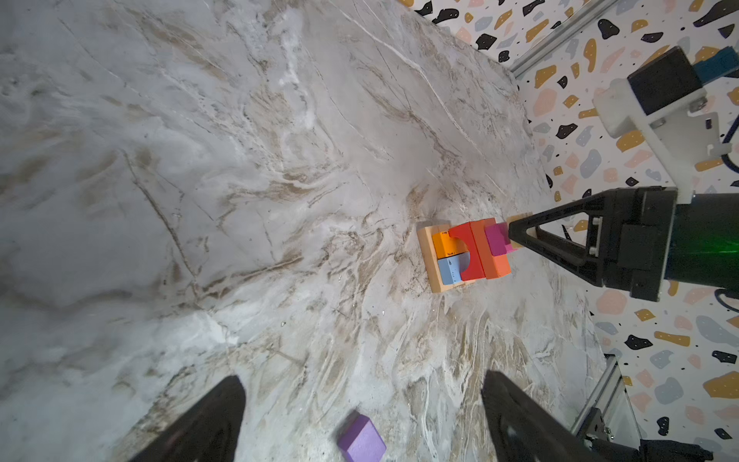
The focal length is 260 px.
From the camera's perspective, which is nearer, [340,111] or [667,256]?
[667,256]

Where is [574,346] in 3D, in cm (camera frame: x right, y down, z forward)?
(41.8, 19.7, 52.6)

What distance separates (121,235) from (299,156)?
0.482 ft

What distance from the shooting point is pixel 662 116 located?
0.168 metres

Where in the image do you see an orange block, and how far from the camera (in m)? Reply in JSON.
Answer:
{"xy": [443, 245], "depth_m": 0.307}

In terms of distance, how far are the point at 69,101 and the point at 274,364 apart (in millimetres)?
213

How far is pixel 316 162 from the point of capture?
0.266m

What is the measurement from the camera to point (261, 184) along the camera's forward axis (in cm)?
22.7

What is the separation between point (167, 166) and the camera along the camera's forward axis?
0.624ft

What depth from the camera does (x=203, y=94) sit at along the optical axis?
217mm

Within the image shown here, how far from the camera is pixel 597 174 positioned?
630 mm

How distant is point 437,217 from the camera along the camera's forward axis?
35.9 cm

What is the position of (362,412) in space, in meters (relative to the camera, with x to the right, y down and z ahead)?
(-0.003, 0.142, 0.232)

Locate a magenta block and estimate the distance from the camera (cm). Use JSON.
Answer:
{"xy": [495, 239], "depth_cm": 26.9}

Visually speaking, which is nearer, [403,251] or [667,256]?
[667,256]

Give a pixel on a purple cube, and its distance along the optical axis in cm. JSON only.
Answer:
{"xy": [362, 440], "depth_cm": 21.1}

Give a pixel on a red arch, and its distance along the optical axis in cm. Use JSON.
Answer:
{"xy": [476, 251], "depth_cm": 28.8}

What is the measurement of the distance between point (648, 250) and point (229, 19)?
38.0 centimetres

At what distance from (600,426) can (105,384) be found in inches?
27.55

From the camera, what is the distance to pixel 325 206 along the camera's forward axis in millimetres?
259

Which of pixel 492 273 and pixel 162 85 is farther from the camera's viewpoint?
pixel 492 273
